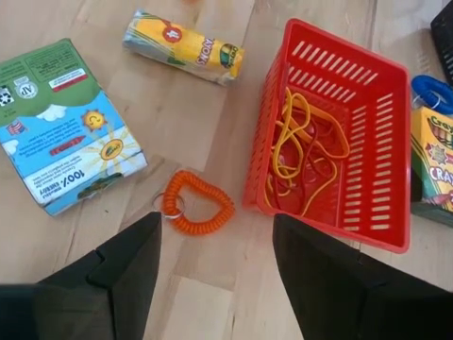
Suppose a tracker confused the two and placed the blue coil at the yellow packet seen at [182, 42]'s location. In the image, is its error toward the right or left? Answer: left
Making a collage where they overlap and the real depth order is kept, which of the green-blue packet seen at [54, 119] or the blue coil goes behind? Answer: the blue coil
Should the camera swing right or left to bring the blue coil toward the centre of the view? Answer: right
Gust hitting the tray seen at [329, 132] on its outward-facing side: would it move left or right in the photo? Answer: left
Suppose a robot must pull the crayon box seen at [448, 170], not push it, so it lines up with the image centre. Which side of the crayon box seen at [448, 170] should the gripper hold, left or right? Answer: left
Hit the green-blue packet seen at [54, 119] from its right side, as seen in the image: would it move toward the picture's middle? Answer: no
